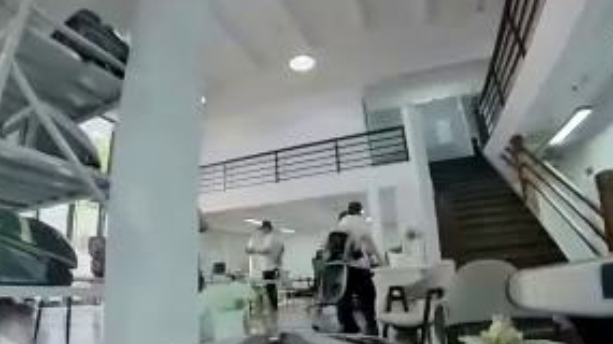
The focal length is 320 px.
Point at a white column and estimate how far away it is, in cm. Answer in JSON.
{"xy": [153, 203], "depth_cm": 100.3}
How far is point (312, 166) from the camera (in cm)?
725.5
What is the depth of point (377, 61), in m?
6.935
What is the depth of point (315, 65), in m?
7.430
